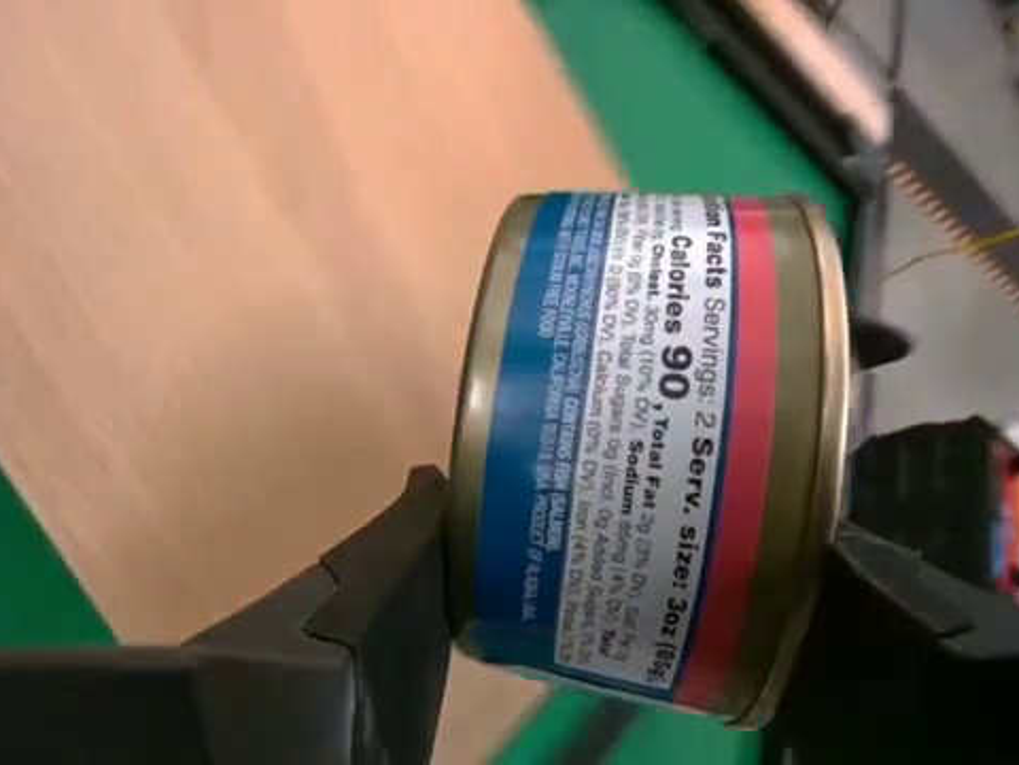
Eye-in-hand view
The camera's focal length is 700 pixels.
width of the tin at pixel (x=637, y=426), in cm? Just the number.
4.5
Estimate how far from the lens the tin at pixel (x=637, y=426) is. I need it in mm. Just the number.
80
